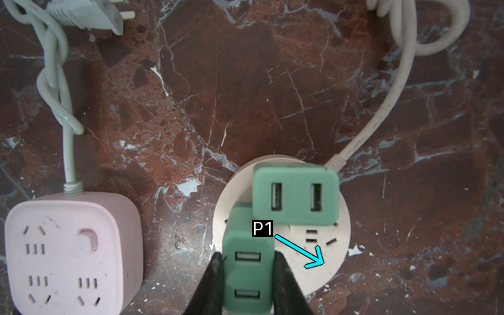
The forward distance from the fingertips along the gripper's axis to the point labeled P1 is 2.0 cm.
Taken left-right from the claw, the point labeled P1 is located 5.6 cm right.
